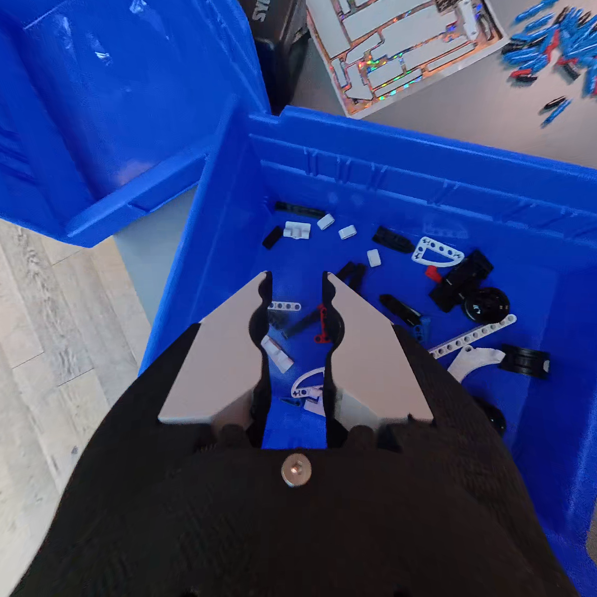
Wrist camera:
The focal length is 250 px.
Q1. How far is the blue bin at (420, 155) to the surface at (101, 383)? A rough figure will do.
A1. 1.24 m

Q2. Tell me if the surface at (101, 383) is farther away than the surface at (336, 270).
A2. Yep

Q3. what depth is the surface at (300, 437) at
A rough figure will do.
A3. 0.19 m

